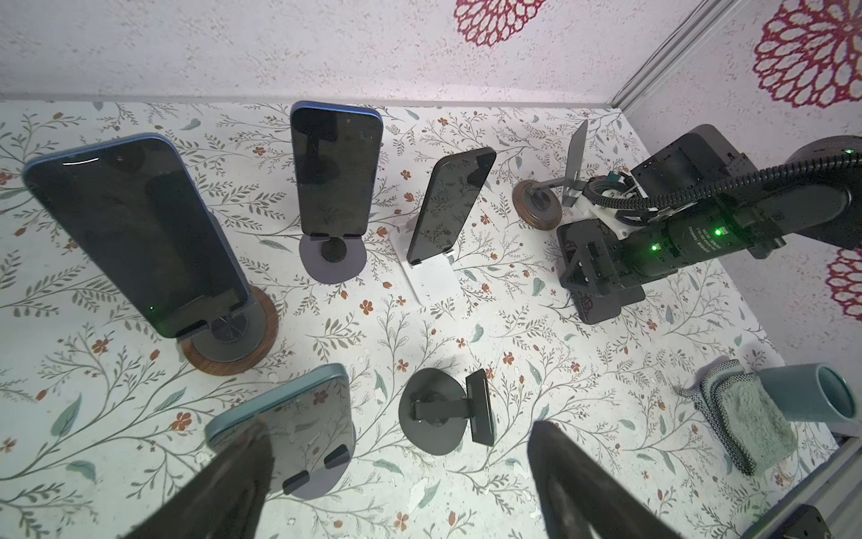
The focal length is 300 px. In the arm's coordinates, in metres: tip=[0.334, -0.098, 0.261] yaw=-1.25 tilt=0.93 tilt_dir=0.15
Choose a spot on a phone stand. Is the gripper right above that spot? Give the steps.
Phone stand: pixel (435, 407)
Where the gripper would land: (354, 429)
Gap right in the image ≈ 0.090 m
Gap up in the image ≈ 0.017 m
Image right, in the arm's axes = (cos(yaw), sin(yaw)) = (cos(-1.25), sin(-1.25)) = (0.315, -0.949)
Image up, in the arm's axes = (-sin(yaw), cos(yaw)) = (0.949, 0.315)
Move = gap right · image right + gap up · image up = 0.090 · (0.315, -0.949) + 0.017 · (0.949, 0.315) = (0.044, -0.080) m
Goal = tip + move = (0.334, -0.098) + (0.044, -0.080) = (0.378, -0.178) m
Length of the move = √(0.044² + (-0.080)²) = 0.091 m
Lined up (within 0.02 m)? 0.091 ≥ 0.02, so no
